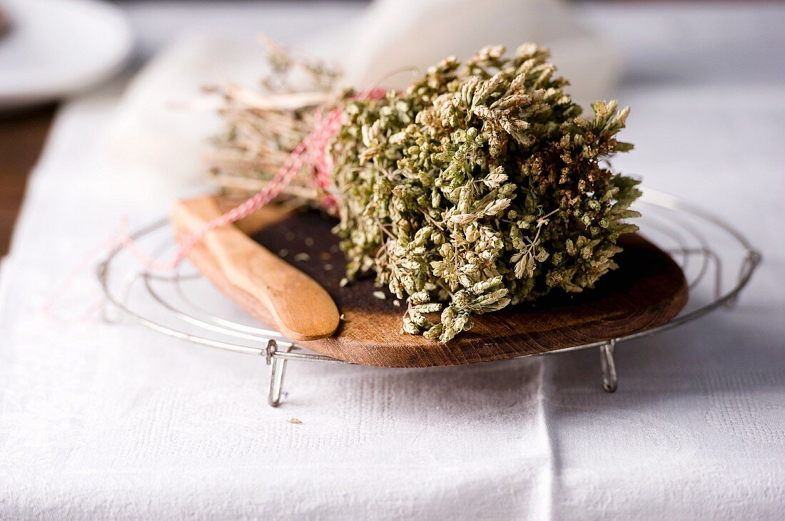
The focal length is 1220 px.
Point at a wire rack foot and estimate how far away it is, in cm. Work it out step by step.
Location: (609, 366)
Edge pixels: (607, 341), (610, 392)
Span in pixels = sqrt((610 - 607)^2 + (392 - 341)^2) = 51 px
Real span: about 2.3 cm
Depth = focal length * real span / span in pixels = 1220 * 2.3 / 51 = 55.0 cm
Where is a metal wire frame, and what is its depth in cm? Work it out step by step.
Location: (285, 348)
Edge pixels: (110, 321), (756, 264)
Span in pixels = sqrt((756 - 110)^2 + (321 - 264)^2) = 649 px
Real span: about 33.6 cm
Depth = focal length * real span / span in pixels = 1220 * 33.6 / 649 = 63.2 cm
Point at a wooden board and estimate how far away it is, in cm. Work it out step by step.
Location: (489, 333)
Edge pixels: (195, 262), (674, 313)
Span in pixels = sqrt((674 - 195)^2 + (313 - 262)^2) = 482 px
Real span: about 21.3 cm
Depth = focal length * real span / span in pixels = 1220 * 21.3 / 482 = 53.9 cm
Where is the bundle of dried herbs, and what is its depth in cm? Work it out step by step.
Location: (477, 188)
Edge pixels: (260, 175), (631, 147)
Span in pixels = sqrt((631 - 260)^2 + (175 - 147)^2) = 372 px
Real span: about 16.3 cm
Depth = focal length * real span / span in pixels = 1220 * 16.3 / 372 = 53.5 cm
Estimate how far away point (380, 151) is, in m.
0.56
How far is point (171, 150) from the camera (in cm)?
78.9
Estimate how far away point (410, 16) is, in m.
0.81
